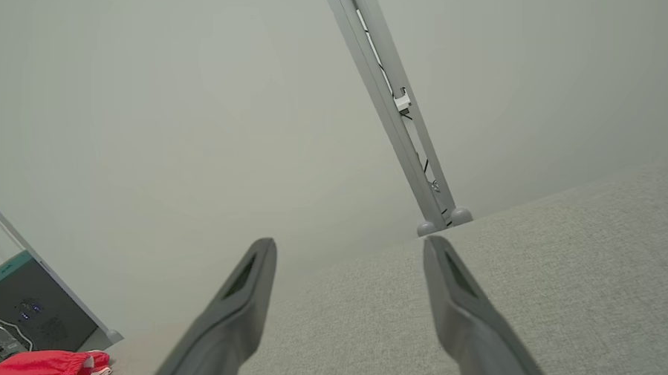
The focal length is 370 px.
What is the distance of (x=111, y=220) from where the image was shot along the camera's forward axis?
86.7cm

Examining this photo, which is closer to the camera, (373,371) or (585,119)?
(373,371)

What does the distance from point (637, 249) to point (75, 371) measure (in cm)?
62.3

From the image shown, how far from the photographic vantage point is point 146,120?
2.428 ft

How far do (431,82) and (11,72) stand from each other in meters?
0.84

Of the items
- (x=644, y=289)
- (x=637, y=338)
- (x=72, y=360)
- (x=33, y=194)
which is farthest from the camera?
(x=33, y=194)

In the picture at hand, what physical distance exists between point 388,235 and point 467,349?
2.244 feet

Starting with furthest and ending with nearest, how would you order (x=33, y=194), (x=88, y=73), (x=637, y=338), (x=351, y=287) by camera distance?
(x=33, y=194) > (x=88, y=73) > (x=351, y=287) > (x=637, y=338)

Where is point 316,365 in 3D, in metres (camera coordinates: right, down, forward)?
(-0.015, 0.156, 0.321)

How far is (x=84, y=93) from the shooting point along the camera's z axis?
2.420 ft

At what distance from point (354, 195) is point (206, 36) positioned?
1.301 feet

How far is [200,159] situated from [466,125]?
519 mm

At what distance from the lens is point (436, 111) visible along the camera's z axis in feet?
2.12

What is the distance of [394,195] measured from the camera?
71.3 cm

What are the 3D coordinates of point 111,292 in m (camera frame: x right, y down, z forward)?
(-0.585, 0.278, 0.974)

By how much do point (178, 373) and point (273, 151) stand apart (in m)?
0.67

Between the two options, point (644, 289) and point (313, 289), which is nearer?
point (644, 289)

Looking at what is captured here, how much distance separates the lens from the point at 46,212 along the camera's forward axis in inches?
35.17

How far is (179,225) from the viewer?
83.7 centimetres

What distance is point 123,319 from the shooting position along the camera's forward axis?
1.01 meters

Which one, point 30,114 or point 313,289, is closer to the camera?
point 313,289

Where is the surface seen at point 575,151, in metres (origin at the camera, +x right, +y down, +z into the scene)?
(0.419, -0.062, 0.621)

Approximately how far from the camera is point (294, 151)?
71.2cm
